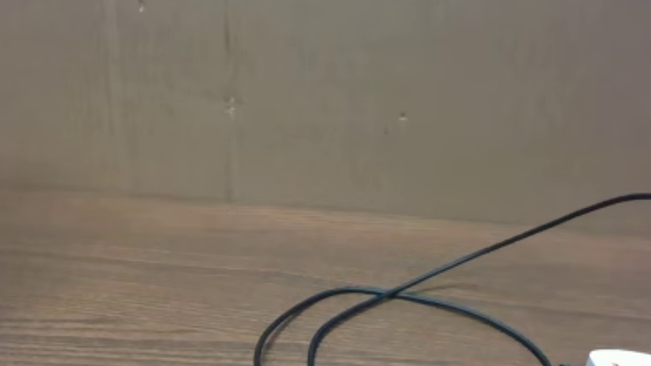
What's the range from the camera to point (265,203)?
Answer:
65.2 cm
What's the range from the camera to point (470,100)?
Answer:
58.9 cm
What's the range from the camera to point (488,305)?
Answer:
47.0 cm
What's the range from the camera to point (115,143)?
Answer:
64.7 cm
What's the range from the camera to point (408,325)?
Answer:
43.5 cm
